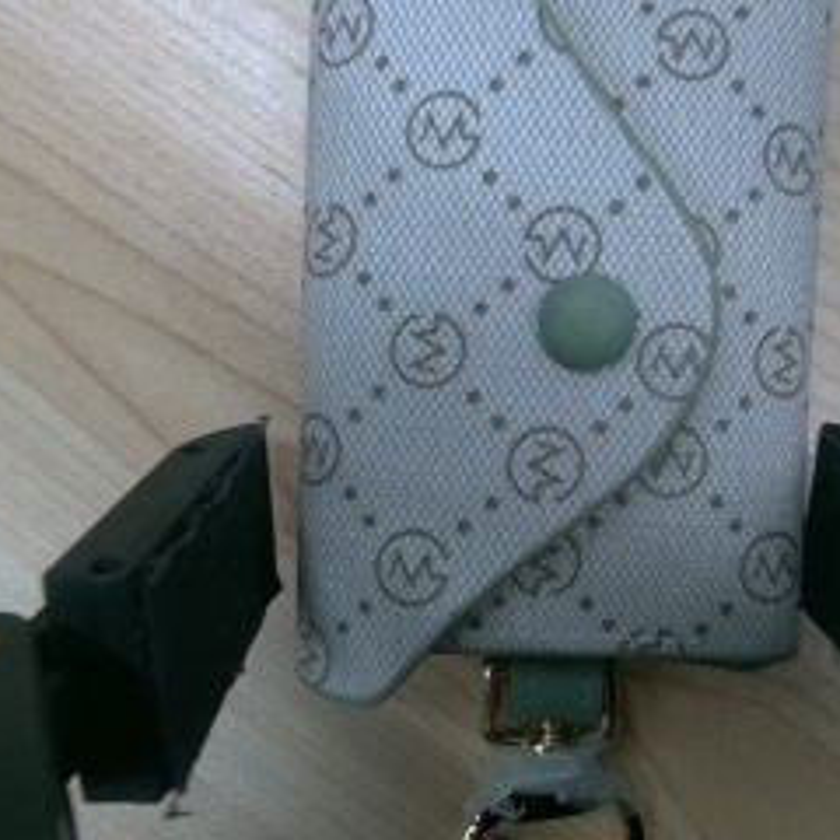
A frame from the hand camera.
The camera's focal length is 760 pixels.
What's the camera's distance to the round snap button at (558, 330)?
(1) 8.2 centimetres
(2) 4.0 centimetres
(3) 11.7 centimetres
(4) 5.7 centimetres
1
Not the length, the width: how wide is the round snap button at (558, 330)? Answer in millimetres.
10 millimetres
